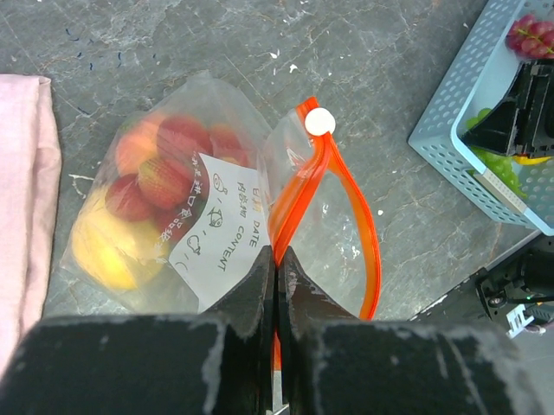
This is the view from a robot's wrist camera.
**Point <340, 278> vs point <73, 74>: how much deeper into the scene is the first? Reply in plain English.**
9.9 cm.

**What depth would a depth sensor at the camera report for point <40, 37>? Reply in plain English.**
Approximately 30.0 cm.

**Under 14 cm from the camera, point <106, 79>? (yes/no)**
No.

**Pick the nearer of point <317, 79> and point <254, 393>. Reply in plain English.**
point <254, 393>

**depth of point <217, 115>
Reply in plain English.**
The depth is 34.7 cm.

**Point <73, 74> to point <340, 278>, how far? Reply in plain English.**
About 35.1 cm apart.

